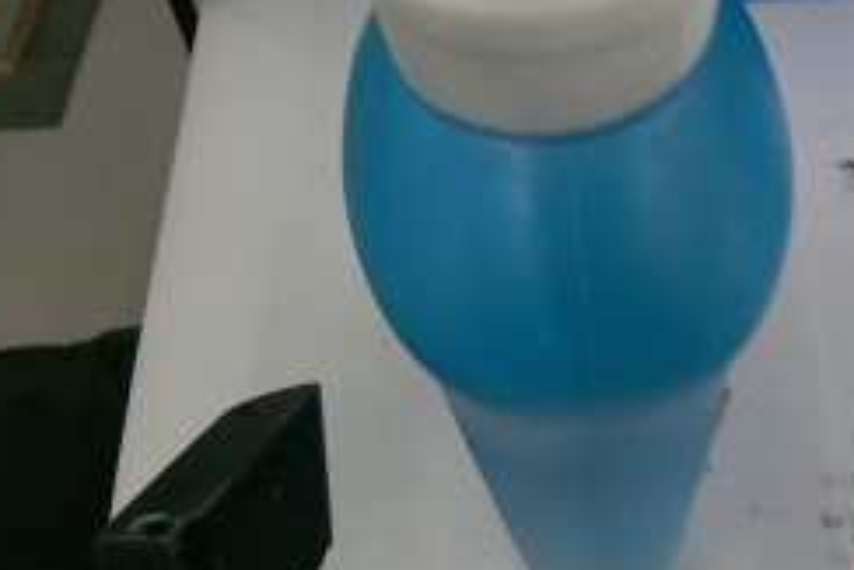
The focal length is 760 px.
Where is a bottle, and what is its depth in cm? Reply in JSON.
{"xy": [568, 162], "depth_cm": 7.0}
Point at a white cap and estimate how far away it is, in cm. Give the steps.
Location: (537, 50)
Edges: (393, 50), (701, 50)
Size in the image = 701 − 393 = 308 px
Actual size ≈ 2.7 cm
Distance from the camera = focal length × actual size / size in the image = 760 × 2.7 / 308 = 6.7 cm
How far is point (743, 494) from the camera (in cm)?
22.9
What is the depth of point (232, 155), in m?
0.299
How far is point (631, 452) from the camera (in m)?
0.101
